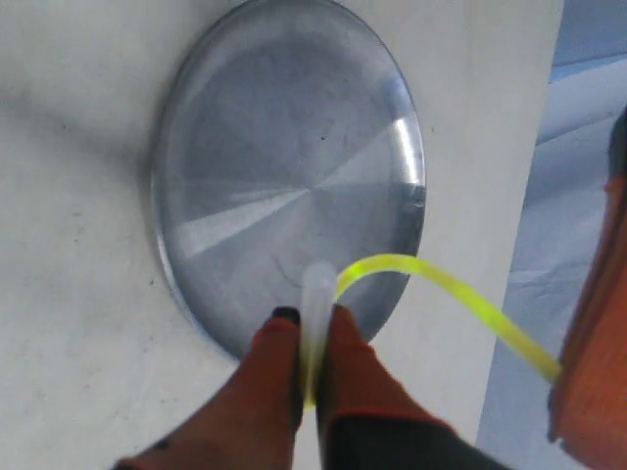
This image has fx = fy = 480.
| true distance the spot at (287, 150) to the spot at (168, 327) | 13.8 centimetres |
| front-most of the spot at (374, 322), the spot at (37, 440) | The spot at (37, 440) |
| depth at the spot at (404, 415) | 7.1 centimetres |
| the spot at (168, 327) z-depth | 27.6 centimetres |
